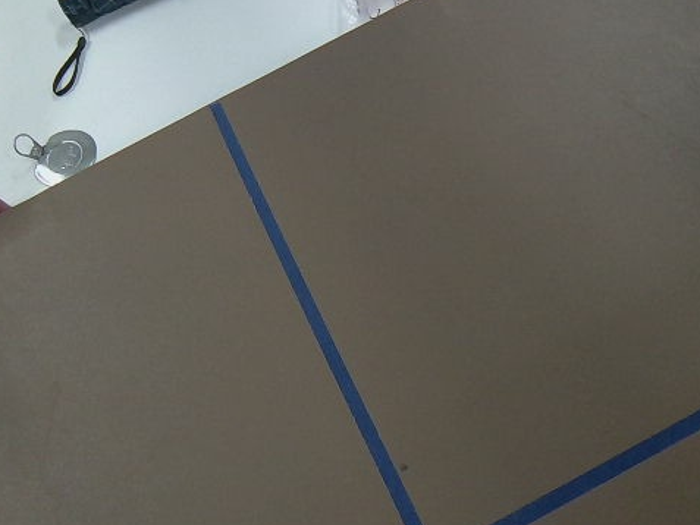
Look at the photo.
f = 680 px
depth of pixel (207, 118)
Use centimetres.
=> Estimated at 58.2 cm.
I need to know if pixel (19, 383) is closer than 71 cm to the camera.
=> Yes.
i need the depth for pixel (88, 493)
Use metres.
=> It's roughly 0.477 m from the lens.
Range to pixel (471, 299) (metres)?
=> I'd say 0.469 m.
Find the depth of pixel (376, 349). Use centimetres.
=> Roughly 47.1 cm.
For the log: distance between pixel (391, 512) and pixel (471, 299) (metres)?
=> Roughly 0.150 m in a straight line.
